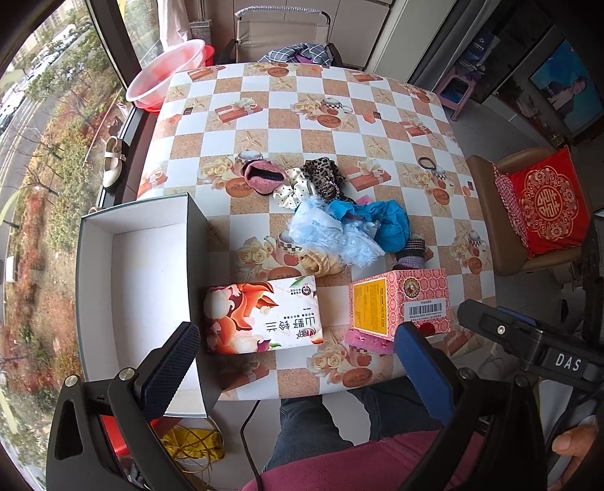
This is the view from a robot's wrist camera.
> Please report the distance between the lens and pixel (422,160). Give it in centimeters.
Estimated at 44.5 cm.
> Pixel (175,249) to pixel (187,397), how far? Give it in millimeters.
I get 235 mm.
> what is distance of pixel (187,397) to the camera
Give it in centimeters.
27.0 cm, roughly.
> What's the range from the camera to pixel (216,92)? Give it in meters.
0.417 m.
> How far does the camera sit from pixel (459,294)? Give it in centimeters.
39.4 cm or so.
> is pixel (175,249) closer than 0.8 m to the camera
Yep.
